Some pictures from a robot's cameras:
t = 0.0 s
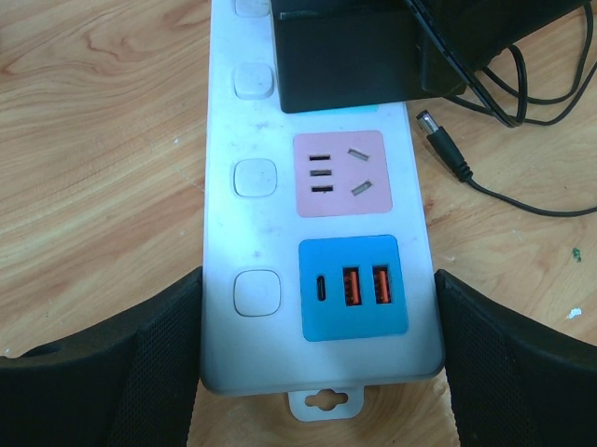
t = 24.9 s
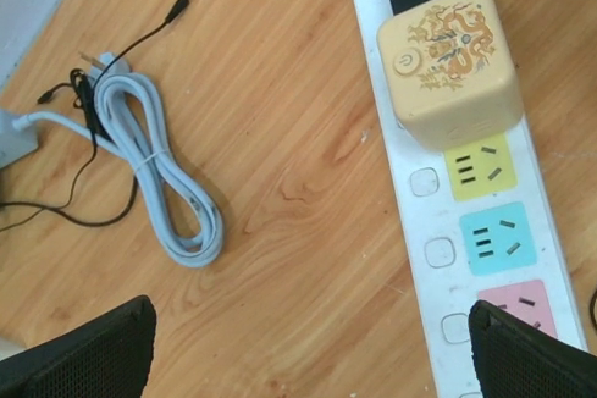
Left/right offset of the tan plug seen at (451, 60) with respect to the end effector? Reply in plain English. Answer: Roughly 6.2 centimeters to the right.
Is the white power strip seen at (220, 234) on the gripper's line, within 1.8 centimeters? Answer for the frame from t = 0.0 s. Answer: Nope
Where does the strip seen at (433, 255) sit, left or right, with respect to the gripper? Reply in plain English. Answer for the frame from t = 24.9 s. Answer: Right!
